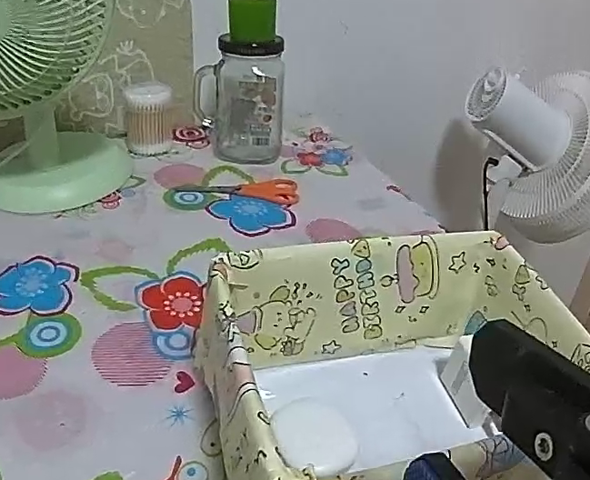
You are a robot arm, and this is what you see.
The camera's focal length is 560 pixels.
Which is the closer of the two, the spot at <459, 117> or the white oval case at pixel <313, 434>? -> the white oval case at pixel <313, 434>
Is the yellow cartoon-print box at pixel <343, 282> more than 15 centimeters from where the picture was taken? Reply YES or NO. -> YES
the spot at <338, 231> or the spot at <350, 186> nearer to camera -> the spot at <338, 231>
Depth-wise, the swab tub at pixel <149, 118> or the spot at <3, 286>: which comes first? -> the spot at <3, 286>
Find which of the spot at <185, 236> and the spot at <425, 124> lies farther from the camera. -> the spot at <425, 124>
